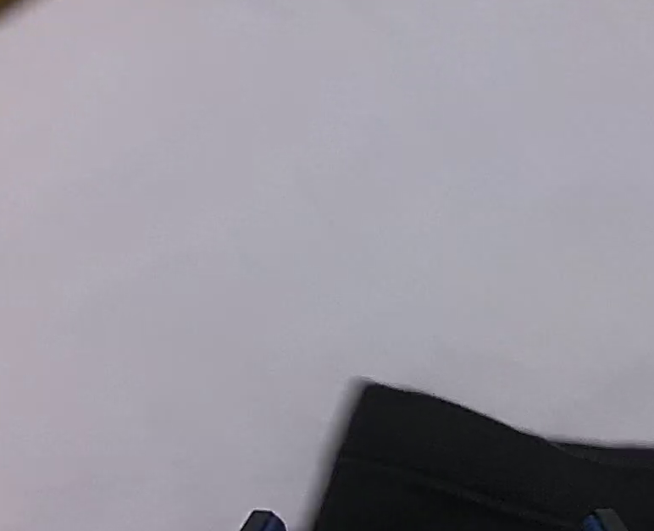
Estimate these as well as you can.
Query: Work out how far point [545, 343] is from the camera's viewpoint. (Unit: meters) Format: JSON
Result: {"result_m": 0.14}
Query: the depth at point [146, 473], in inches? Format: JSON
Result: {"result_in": 5}
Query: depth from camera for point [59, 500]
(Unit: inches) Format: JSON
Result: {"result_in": 5}
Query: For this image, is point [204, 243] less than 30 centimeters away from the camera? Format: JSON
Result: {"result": true}
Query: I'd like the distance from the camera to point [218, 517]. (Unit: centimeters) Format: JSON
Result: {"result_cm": 12}
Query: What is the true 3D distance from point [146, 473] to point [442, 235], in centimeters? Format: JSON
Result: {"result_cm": 12}
